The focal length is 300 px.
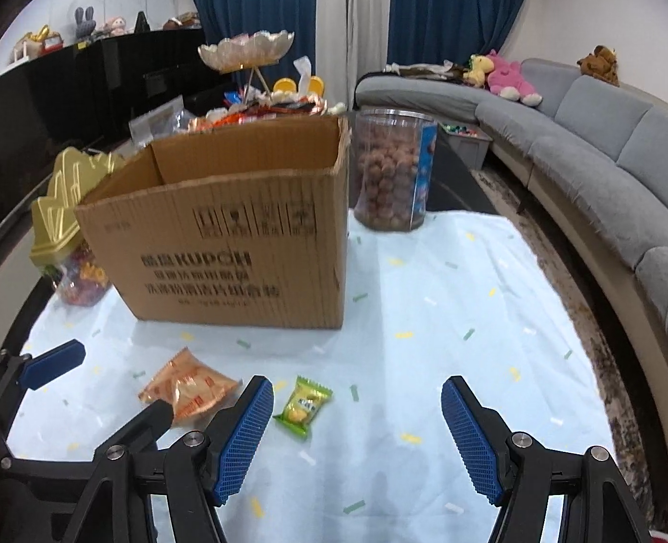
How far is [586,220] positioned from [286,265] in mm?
946

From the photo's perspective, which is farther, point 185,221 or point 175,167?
point 175,167

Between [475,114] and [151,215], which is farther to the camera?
[475,114]

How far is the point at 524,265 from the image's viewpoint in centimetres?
30.6

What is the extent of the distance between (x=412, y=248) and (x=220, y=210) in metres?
0.231

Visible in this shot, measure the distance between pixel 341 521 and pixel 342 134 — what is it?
11.11 inches

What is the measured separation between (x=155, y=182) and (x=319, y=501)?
0.362 m

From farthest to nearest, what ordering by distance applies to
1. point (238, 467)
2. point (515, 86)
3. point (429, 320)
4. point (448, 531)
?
point (515, 86)
point (429, 320)
point (448, 531)
point (238, 467)

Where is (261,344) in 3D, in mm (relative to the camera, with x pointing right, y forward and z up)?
(-65, 252, -63)

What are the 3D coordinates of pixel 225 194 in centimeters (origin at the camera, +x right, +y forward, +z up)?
(-6.5, 16.6, 4.7)

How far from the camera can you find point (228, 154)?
0.953ft

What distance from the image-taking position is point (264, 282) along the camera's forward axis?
0.717 ft

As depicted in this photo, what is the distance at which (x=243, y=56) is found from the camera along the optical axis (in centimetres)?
42.2

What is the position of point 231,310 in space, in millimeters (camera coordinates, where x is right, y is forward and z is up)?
(-90, 247, -32)

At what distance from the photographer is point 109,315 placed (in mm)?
282

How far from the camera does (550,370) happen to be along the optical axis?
0.205m

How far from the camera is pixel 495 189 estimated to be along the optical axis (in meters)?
1.323

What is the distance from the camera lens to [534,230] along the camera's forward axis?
1.055m

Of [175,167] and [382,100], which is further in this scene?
[382,100]

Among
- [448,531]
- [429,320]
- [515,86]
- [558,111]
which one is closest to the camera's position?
[448,531]

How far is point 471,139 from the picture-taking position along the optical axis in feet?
4.492

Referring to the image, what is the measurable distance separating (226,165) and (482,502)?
1.275 feet

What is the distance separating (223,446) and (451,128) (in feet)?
6.036
